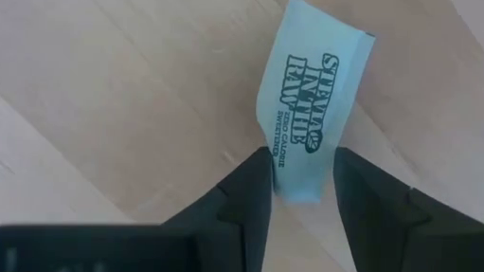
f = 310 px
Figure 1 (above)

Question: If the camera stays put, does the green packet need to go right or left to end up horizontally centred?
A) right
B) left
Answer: B)

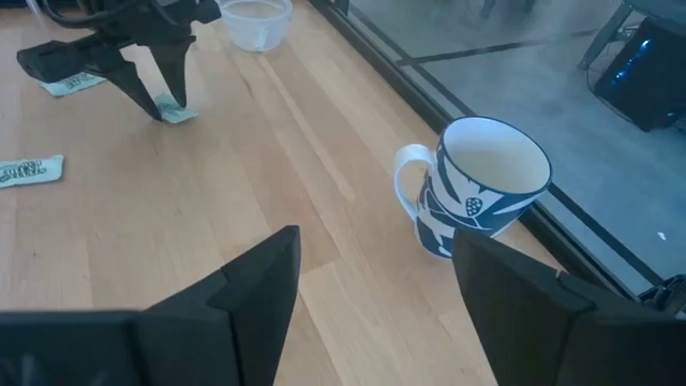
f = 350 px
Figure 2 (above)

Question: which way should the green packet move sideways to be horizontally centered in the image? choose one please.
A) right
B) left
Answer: A)

